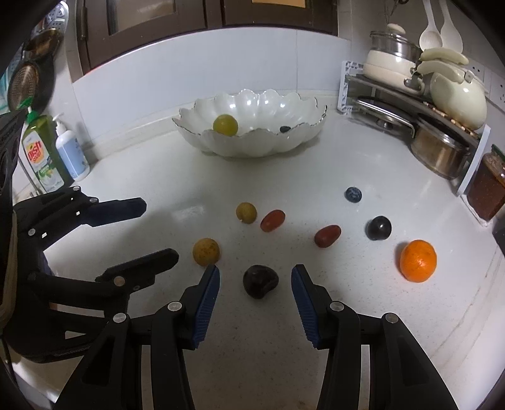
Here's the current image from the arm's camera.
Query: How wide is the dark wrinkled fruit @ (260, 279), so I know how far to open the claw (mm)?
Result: That'd be about 28 mm.
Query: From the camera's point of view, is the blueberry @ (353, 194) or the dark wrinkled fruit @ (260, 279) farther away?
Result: Farther: the blueberry
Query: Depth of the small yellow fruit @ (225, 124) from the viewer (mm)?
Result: 323 mm or so.
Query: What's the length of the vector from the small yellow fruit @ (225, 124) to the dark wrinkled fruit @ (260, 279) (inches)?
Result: I'd say 11.2 in.
